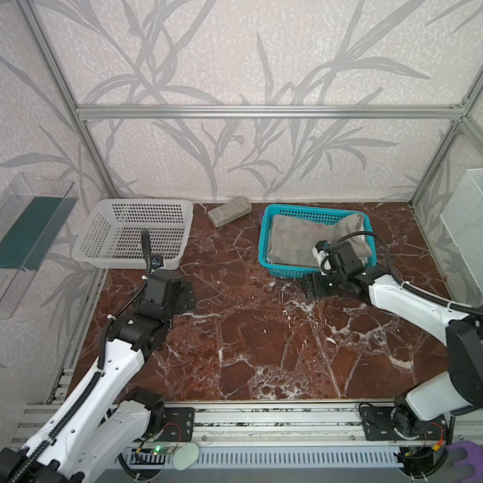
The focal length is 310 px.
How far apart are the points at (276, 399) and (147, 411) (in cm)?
32.8
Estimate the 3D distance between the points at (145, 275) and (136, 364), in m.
0.16
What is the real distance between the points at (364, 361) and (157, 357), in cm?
57.1
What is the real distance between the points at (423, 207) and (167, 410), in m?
1.16
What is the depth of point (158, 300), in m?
0.59
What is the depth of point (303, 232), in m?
1.07
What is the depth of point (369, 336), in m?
0.91
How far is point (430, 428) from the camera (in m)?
0.75
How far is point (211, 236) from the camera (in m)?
1.15
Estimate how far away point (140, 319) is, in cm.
56.7
